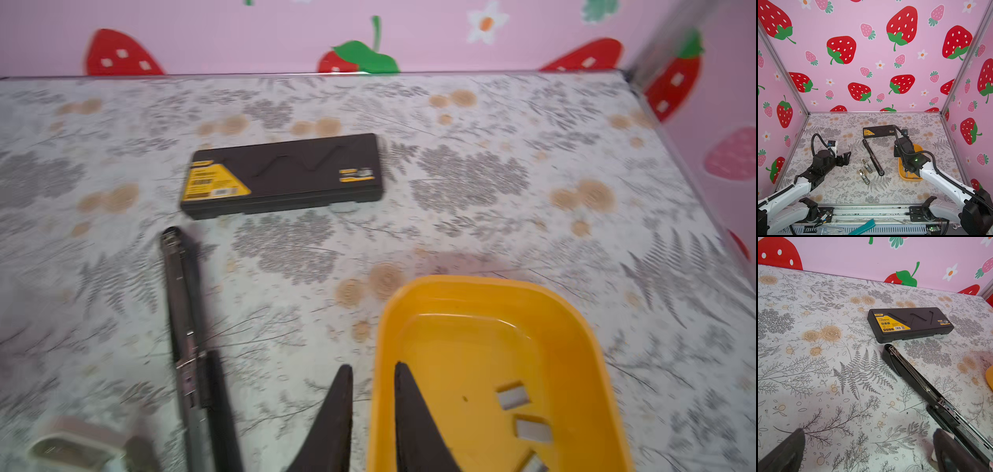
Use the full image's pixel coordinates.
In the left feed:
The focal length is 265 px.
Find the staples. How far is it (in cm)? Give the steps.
Pixel: (511, 395)
Edge pixels: (499, 401), (527, 394)
Apparent size = √((527 − 499)² + (401 − 394)²) = 29 px
Physical size ≈ 2.6 cm
Distance from the camera = focal length × physical size / apparent size = 265 × 2.6 / 29 = 23.8 cm
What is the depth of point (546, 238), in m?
0.305
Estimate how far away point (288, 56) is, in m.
0.464
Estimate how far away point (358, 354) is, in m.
0.257
